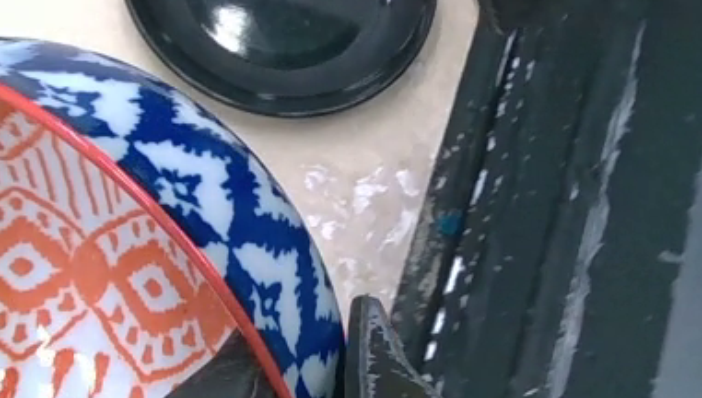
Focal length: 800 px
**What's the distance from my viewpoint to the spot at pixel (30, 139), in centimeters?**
14.2 cm

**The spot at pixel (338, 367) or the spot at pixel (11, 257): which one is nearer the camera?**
the spot at pixel (338, 367)

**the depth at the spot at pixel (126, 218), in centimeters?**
14.6 cm

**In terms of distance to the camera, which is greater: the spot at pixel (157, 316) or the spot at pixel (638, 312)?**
the spot at pixel (638, 312)

